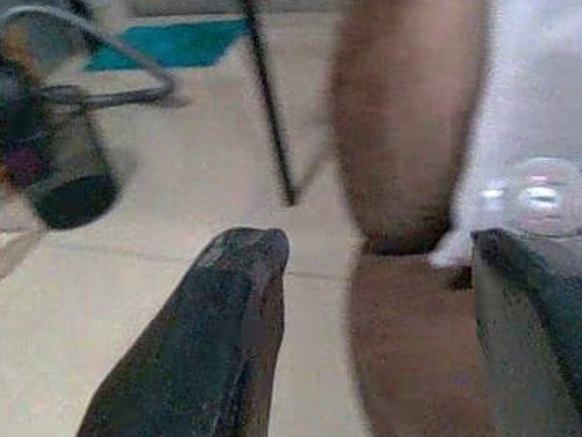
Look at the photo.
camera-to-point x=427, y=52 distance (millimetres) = 656
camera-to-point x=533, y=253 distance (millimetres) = 85
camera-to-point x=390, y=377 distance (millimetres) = 639
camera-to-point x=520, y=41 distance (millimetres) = 615
